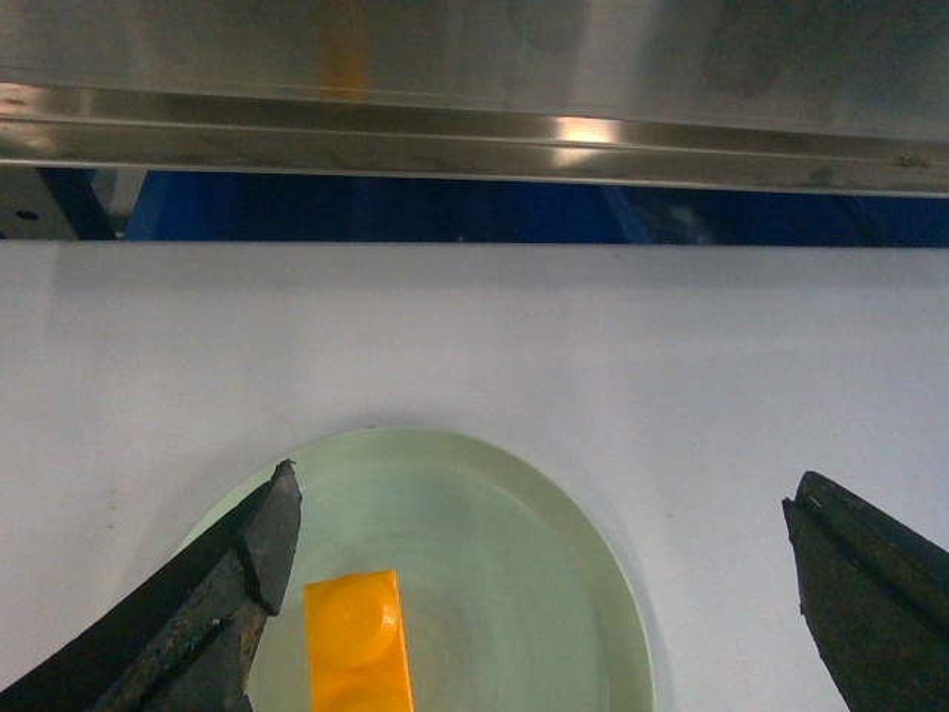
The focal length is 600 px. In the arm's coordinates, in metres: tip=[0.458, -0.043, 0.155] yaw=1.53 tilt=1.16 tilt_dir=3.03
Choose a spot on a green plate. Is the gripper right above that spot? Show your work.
Green plate: pixel (519, 607)
Going straight down, the gripper lands at: (450, 666)
Offset right in the image ≈ 0.027 m
Offset up in the image ≈ 0.021 m
Image right, in the arm's axes = (cos(yaw), sin(yaw)) = (cos(1.53), sin(1.53)) = (0.041, 0.999)
Image up, in the arm's axes = (-sin(yaw), cos(yaw)) = (-0.999, 0.041)
Move = offset right * image right + offset up * image up = 0.027 * (0.041, 0.999) + 0.021 * (-0.999, 0.041) = (-0.020, 0.028) m
Goal = tip + move = (0.458, -0.043) + (-0.020, 0.028) = (0.438, -0.015) m
Distance to move = sqrt((-0.020)^2 + 0.028^2) = 0.034 m
Lined up (within 0.02 m)? 0.034 >= 0.02, so no
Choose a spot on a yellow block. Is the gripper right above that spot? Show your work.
Yellow block: pixel (353, 611)
Going straight down, the gripper lands at: (450, 666)
Offset right in the image ≈ -0.034 m
Offset up in the image ≈ 0.004 m
Image right, in the arm's axes = (cos(yaw), sin(yaw)) = (cos(1.53), sin(1.53)) = (0.041, 0.999)
Image up, in the arm's axes = (-sin(yaw), cos(yaw)) = (-0.999, 0.041)
Move = offset right * image right + offset up * image up = -0.034 * (0.041, 0.999) + 0.004 * (-0.999, 0.041) = (-0.005, -0.034) m
Goal = tip + move = (0.458, -0.043) + (-0.005, -0.034) = (0.453, -0.077) m
Distance to move = sqrt((-0.005)^2 + (-0.034)^2) = 0.034 m
Lined up (within 0.02 m)? 0.034 >= 0.02, so no
